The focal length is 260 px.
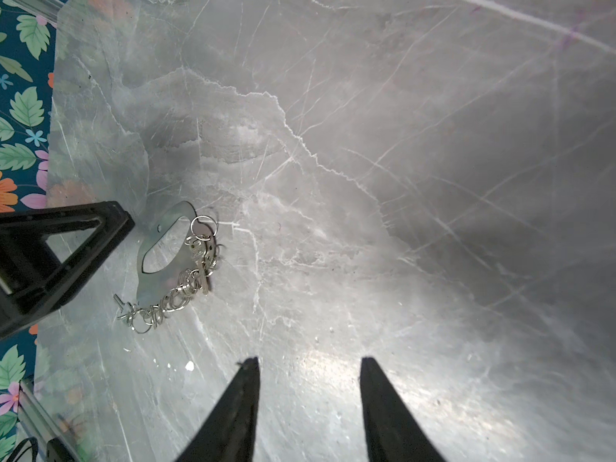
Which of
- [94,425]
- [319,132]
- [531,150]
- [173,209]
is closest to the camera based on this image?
[531,150]

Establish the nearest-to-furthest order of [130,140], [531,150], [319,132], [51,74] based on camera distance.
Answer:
[531,150] → [319,132] → [130,140] → [51,74]

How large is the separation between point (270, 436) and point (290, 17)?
302 mm

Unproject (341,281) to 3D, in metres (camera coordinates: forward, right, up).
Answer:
(0.171, 0.022, -0.031)

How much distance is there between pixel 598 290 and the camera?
109mm

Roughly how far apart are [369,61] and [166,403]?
34.5 centimetres

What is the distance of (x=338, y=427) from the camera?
0.171 meters

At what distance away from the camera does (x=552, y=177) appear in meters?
0.117

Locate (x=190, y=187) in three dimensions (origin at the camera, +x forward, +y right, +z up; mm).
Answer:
(259, -117, 42)

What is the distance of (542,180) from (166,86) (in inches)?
13.47

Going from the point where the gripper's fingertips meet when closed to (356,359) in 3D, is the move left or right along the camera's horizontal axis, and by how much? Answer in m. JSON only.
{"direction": "right", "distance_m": 0.031}

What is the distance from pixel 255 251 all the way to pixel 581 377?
0.192 meters

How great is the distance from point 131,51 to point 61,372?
48.0 centimetres

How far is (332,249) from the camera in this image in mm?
175

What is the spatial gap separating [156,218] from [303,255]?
0.651 ft

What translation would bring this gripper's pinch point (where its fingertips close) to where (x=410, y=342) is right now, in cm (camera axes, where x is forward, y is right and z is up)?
(5.3, 5.9, -1.1)

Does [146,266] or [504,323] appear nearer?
[504,323]

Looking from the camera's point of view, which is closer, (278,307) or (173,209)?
(278,307)

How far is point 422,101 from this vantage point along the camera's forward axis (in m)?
0.147

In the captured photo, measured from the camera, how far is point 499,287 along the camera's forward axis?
0.418 ft

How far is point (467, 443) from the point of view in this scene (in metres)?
0.134

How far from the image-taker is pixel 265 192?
0.680 ft

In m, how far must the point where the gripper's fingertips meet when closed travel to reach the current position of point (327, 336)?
0.083

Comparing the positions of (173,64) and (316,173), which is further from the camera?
(173,64)

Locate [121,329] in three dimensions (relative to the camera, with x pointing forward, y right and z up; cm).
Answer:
(32.7, -23.2, -11.5)

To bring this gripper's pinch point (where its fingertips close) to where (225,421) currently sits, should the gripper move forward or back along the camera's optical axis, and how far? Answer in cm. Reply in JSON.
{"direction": "back", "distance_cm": 2.8}

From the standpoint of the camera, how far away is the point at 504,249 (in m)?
0.127
